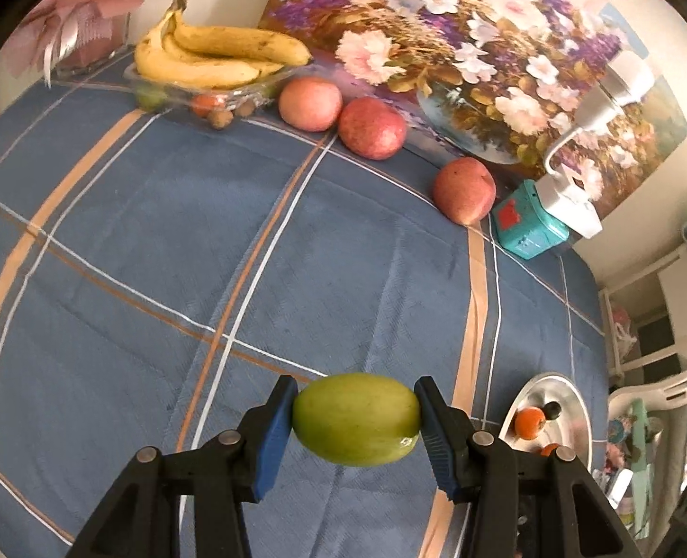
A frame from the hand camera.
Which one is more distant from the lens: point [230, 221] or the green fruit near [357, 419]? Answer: point [230, 221]
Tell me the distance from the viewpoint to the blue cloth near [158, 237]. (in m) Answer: 0.194
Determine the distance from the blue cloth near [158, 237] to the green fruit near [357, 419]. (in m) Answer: 0.200
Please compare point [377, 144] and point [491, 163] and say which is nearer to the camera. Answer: point [377, 144]
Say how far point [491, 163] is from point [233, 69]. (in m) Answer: 0.335
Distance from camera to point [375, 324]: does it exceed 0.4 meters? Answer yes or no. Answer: no
